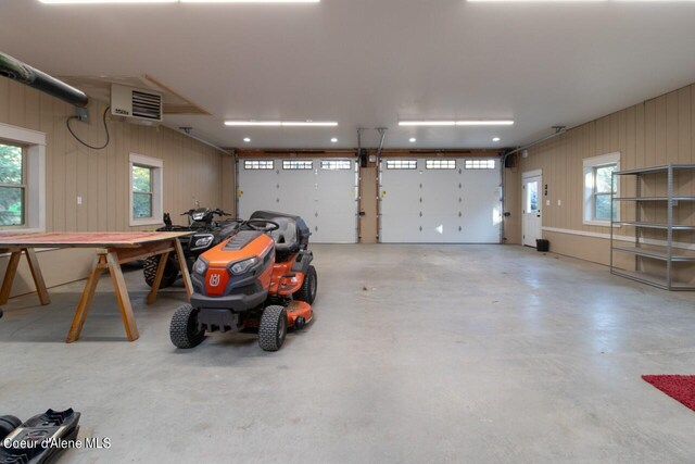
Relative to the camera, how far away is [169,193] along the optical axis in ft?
25.6

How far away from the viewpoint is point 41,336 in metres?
3.04

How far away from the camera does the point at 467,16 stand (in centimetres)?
329

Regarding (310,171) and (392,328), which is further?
(310,171)

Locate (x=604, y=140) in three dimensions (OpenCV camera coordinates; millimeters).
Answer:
(5123, -1819, 6734)

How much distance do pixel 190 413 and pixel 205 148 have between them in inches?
361

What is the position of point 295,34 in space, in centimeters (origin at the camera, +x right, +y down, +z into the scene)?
(-55, -211, 361)

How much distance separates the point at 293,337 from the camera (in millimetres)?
3021

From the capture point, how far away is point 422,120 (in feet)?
23.0

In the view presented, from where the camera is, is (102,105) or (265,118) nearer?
(102,105)

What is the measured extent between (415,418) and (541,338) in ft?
5.86

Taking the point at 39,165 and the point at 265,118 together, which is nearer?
the point at 39,165

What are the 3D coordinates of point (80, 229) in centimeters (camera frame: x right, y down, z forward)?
(-429, -3, 543)

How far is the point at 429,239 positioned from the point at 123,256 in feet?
30.5

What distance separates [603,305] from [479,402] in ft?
9.90

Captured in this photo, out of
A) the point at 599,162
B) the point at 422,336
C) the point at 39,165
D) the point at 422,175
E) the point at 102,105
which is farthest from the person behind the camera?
the point at 422,175

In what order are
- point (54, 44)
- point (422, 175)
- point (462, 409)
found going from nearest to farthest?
point (462, 409)
point (54, 44)
point (422, 175)

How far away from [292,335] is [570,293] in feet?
12.5

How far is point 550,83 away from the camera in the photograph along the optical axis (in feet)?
16.3

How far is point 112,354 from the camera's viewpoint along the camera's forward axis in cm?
266

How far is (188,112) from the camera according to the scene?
256 inches

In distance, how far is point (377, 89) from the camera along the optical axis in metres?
5.24

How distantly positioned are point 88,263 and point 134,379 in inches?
174
